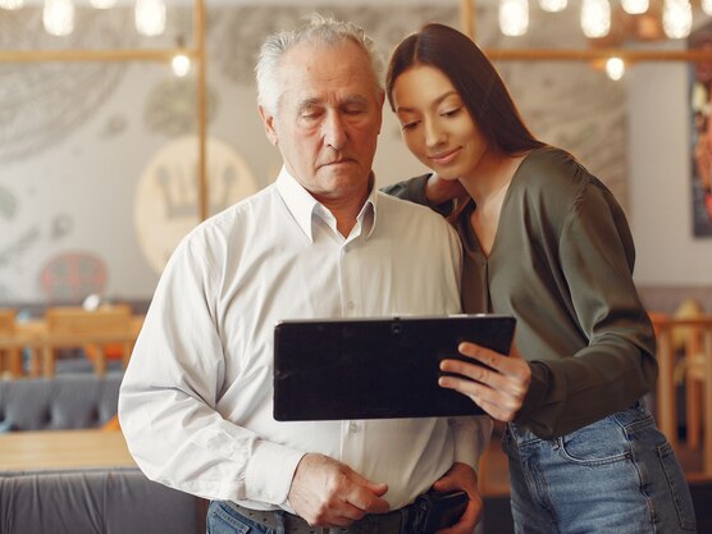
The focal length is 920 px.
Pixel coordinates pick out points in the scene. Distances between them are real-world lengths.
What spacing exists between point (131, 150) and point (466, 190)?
8.14 metres

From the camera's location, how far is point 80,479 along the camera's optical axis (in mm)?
2604

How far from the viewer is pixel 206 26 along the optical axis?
9434 millimetres

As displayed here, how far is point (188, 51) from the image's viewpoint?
4205 mm

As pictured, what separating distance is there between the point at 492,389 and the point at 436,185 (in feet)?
2.36

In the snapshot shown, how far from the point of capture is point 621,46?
9242 mm

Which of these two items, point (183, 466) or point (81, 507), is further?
point (81, 507)

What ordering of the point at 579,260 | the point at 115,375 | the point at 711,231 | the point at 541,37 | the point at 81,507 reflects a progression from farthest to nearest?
the point at 541,37 → the point at 711,231 → the point at 115,375 → the point at 81,507 → the point at 579,260

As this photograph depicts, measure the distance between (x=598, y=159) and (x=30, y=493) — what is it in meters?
8.66

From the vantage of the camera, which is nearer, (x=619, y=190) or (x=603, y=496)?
(x=603, y=496)

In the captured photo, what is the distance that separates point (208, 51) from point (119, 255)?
91.0 inches

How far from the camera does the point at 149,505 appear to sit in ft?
8.52

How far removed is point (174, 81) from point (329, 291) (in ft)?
27.1

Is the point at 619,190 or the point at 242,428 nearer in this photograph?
the point at 242,428

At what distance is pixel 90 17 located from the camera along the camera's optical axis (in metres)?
9.55

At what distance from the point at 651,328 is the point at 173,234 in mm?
8354

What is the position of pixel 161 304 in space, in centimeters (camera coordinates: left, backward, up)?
(35, -165, -7)

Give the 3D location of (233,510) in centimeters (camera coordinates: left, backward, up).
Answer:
(22, -167, -44)

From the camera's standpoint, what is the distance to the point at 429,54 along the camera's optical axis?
1.74 meters

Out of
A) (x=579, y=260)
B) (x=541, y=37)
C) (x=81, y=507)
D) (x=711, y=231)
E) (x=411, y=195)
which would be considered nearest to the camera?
(x=579, y=260)

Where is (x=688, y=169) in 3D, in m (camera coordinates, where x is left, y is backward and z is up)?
(-3.16, -8.69, 0.92)

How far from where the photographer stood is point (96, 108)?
9.52m

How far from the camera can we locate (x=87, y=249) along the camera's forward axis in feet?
31.1
